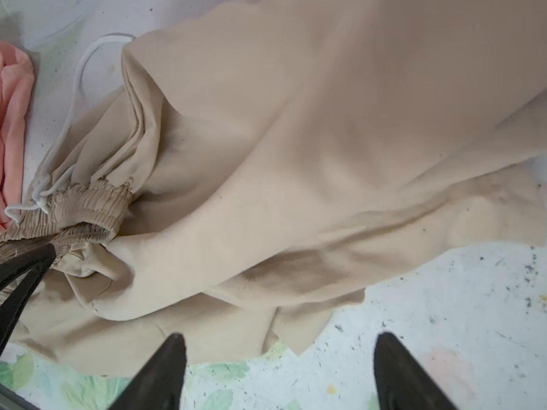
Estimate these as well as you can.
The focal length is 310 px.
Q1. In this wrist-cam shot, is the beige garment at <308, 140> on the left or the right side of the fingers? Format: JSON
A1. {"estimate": "right"}

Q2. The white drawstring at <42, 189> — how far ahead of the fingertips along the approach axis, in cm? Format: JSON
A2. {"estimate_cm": 20.5}

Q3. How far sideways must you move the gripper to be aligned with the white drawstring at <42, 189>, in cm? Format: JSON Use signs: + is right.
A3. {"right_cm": -23.1}

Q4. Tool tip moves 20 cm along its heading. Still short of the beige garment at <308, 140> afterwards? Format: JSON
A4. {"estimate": false}

